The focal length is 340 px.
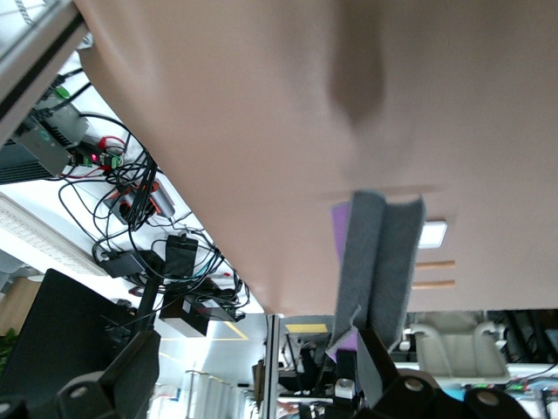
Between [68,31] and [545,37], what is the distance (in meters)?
0.57

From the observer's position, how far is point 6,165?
0.49 metres

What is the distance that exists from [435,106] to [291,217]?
0.35 meters

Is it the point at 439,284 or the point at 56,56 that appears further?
the point at 439,284

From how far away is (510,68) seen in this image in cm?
44.4

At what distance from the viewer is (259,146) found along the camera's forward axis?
567mm

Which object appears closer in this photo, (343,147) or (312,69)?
(312,69)

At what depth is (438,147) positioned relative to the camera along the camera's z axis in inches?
21.97

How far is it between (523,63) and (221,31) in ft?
1.29

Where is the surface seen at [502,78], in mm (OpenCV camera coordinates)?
(301, -180, 454)

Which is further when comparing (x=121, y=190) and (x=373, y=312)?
(x=121, y=190)

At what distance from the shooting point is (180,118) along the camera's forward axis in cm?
52.7

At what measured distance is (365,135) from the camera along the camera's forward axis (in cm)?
54.3

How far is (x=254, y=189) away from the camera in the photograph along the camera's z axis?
2.153ft

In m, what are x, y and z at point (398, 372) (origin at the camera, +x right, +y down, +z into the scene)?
(0.040, 0.055, 0.114)

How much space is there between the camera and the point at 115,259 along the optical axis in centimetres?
90.7

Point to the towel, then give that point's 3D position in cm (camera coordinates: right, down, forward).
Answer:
(379, 262), at (8.6, 4.5, 29.5)

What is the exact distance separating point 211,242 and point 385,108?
1.759ft
